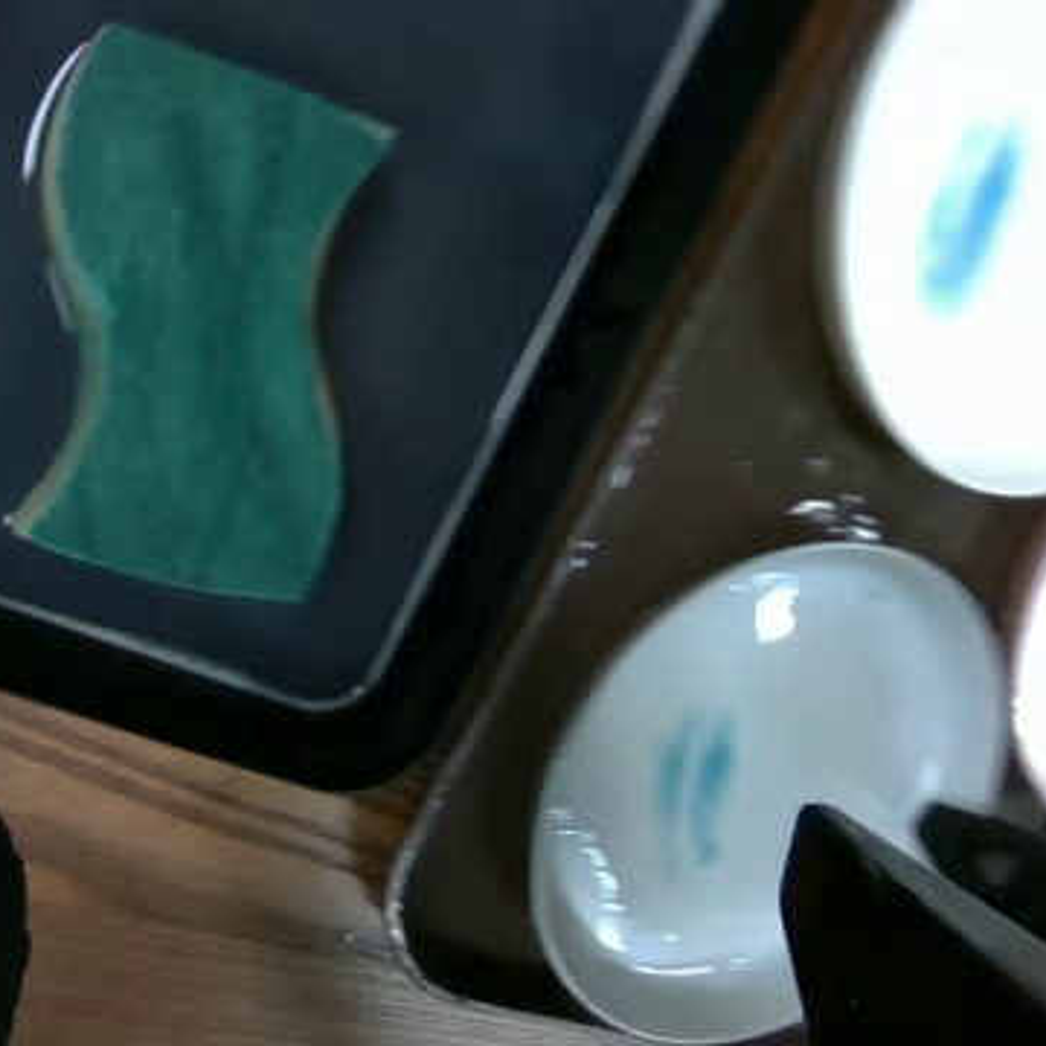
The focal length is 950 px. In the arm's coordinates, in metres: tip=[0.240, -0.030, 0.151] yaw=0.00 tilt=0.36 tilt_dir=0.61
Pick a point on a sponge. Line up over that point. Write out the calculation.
Sponge: pixel (187, 303)
Where the gripper would land: (221, 516)
Offset right in the picture ≈ -0.006 m
Offset up in the picture ≈ 0.051 m
Picture right, in the arm's axes = (cos(yaw), sin(yaw)) = (cos(0.00), sin(0.00)) = (1.000, 0.000)
Picture up, in the arm's axes = (-sin(yaw), cos(yaw)) = (0.000, 1.000)
Move = offset right * picture right + offset up * picture up = -0.006 * (1.000, 0.000) + 0.051 * (0.000, 1.000) = (-0.006, 0.051) m
New position = tip + move = (0.240, -0.030) + (-0.006, 0.051) = (0.234, 0.021) m
Length of the move = sqrt((-0.006)^2 + 0.051^2) = 0.051 m
Lined up before moving (within 0.02 m)? 0.051 >= 0.02, so no
